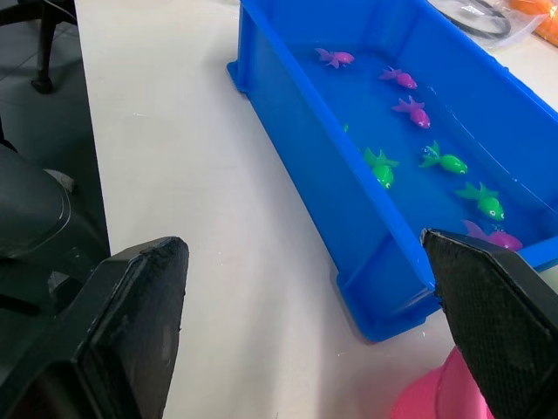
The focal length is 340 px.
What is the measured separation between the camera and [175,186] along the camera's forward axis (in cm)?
24.9

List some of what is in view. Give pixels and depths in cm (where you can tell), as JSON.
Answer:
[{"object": "tub", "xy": [296, 121]}, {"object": "fish", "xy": [445, 161], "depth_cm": 30.5}]

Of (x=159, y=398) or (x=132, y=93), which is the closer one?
(x=159, y=398)

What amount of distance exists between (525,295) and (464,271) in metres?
0.017

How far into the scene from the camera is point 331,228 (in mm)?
226

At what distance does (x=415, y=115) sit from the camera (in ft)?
1.098

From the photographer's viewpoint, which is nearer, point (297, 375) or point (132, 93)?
point (297, 375)

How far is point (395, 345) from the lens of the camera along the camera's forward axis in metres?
0.208

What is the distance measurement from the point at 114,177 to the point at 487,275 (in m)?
0.239

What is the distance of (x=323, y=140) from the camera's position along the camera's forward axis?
209 millimetres

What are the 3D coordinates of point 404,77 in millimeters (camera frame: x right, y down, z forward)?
(134, -138, 362)

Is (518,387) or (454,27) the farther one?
(454,27)

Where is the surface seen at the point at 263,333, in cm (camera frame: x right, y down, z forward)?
(-0.9, 7.5, 20.0)

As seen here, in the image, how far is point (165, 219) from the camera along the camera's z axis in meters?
0.232

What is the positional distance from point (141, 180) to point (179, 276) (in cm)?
17.6

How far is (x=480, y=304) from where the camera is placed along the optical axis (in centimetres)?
7.2

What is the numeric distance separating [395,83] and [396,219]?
0.836ft

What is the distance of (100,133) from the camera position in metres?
0.263
